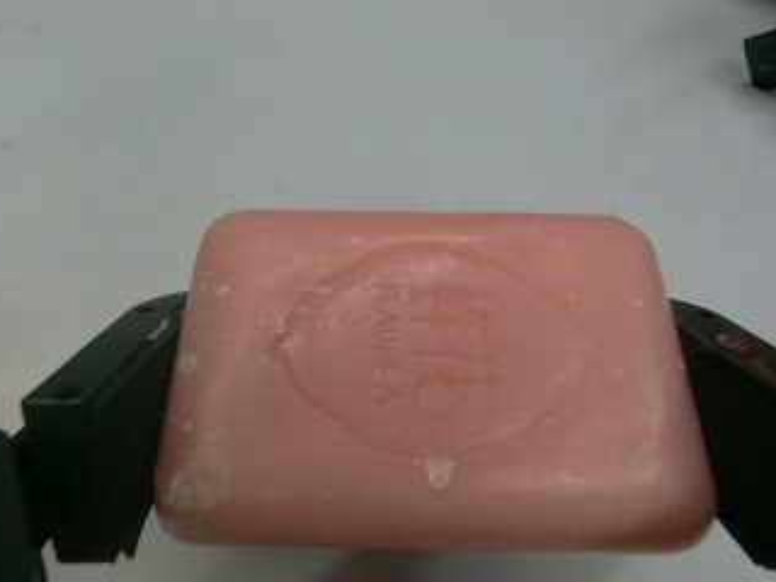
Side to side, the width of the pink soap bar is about 5 centimetres.
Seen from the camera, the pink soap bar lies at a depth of 7 centimetres.
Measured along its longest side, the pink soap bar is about 7 centimetres.
